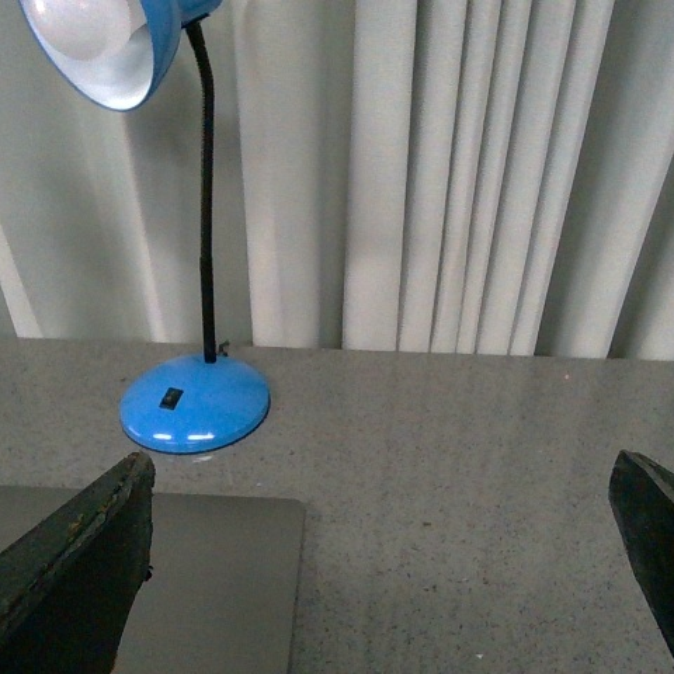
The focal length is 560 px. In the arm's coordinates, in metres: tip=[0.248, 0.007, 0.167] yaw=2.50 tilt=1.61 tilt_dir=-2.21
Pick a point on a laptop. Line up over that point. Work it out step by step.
Laptop: at (222, 576)
Going straight down, the gripper lands: below the image
Gap right in the image ≈ -0.082 m
Gap up in the image ≈ 0.175 m
Image right, in the arm's axes = (cos(yaw), sin(yaw)) = (cos(2.50), sin(2.50)) = (-0.801, 0.598)
Image up, in the arm's axes = (-sin(yaw), cos(yaw)) = (-0.598, -0.801)
Move = gap right × image right + gap up × image up = -0.082 × (-0.801, 0.598) + 0.175 × (-0.598, -0.801) = (-0.039, -0.189) m
New position = tip + move = (0.248, 0.007) + (-0.039, -0.189) = (0.209, -0.182) m
Distance to move = √((-0.039)² + (-0.189)²) = 0.193 m
Lined up before moving (within 0.02 m)? 0.193 ≥ 0.02, so no
